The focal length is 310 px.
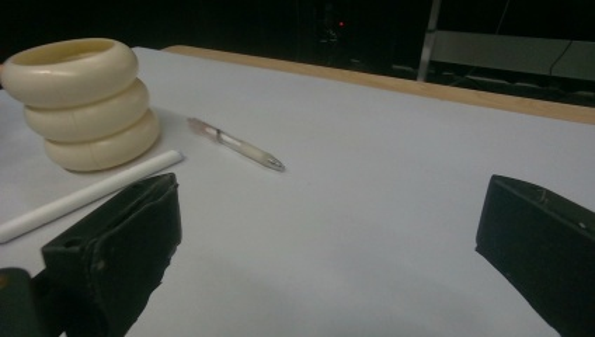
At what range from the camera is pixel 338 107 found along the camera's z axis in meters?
0.369

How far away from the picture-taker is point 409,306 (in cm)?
17.1

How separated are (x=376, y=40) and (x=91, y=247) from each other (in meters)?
1.992

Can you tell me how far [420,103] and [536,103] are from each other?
16.1 centimetres

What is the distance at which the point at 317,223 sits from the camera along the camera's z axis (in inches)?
8.82

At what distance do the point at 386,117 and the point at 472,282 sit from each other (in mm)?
207

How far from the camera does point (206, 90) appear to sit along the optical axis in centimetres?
43.0

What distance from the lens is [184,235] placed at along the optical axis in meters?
0.221

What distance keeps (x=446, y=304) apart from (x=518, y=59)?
1.641 metres

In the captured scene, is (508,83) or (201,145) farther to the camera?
(508,83)

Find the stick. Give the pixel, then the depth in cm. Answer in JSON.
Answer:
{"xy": [84, 194], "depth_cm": 24.6}

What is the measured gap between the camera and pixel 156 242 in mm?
73

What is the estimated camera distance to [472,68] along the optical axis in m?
1.625

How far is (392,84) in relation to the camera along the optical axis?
1.521 ft

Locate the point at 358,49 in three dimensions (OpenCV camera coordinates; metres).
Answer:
(0.388, -0.748, 1.921)

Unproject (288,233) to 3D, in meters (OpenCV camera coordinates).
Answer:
(-0.006, 0.047, 0.217)

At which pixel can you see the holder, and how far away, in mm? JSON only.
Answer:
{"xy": [86, 101], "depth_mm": 247}

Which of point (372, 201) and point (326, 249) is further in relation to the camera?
point (372, 201)

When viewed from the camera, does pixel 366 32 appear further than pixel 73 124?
Yes

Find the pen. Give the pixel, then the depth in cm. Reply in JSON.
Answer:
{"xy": [236, 145], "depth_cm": 29.8}
